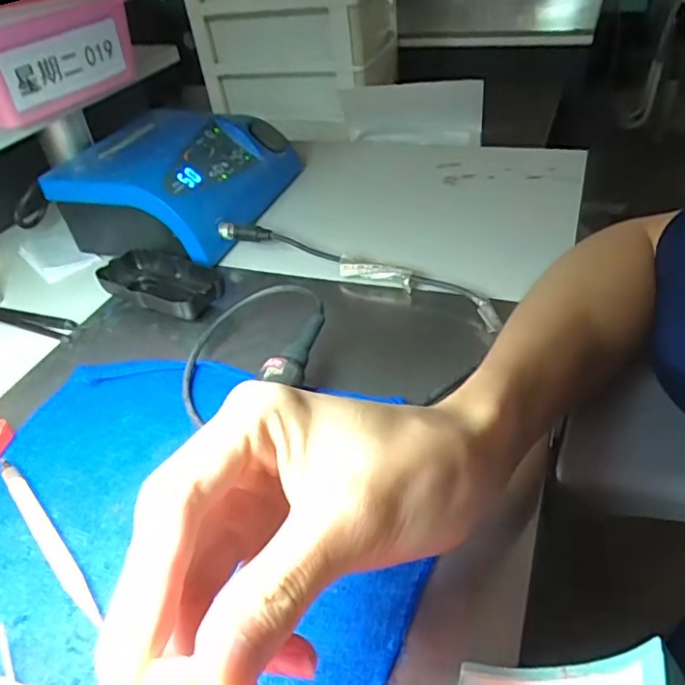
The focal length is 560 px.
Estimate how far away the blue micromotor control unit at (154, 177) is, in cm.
57.2
